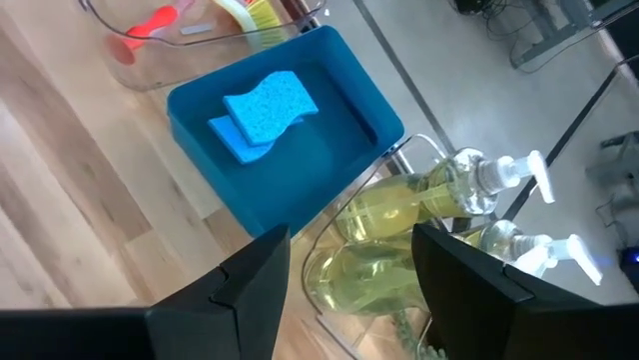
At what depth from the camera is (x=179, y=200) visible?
13.67 inches

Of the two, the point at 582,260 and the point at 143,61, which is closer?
the point at 582,260

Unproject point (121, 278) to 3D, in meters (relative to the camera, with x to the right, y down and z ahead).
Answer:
(-0.194, 0.093, 0.303)

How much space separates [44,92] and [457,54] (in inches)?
93.61

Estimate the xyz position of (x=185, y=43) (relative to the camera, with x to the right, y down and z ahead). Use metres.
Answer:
(-0.173, -0.167, 0.395)

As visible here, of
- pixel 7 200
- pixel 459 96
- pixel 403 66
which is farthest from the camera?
pixel 459 96

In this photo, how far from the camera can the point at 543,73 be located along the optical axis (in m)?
2.77

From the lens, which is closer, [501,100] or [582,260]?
[582,260]

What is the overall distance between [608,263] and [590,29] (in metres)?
1.74

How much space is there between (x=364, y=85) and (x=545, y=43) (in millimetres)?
2726

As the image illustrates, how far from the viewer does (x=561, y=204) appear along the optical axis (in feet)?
7.70

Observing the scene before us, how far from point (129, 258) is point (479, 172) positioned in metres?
0.33

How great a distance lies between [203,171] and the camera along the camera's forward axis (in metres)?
0.35

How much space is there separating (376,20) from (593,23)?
1546mm

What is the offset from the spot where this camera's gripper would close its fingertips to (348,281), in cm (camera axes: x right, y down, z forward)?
(1.2, 8.2, 21.0)

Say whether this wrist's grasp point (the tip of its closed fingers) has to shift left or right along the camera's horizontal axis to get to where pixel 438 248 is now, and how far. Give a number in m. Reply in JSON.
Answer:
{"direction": "right", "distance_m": 0.019}

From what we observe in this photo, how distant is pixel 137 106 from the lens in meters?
0.35

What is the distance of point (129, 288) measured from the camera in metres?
0.30

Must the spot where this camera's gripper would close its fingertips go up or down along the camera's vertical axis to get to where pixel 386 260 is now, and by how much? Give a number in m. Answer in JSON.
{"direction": "down", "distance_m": 0.057}

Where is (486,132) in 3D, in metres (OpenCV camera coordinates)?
(1.063, -0.311, 2.133)

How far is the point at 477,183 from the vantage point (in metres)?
0.27

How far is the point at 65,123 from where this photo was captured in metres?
0.31

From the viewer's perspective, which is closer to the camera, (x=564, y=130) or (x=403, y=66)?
(x=403, y=66)

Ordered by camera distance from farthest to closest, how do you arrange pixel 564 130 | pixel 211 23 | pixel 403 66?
pixel 564 130, pixel 403 66, pixel 211 23

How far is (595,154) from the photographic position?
2.84 meters

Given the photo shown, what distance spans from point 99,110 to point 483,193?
38.1 cm

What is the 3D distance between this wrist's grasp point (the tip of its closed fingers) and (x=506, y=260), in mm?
212
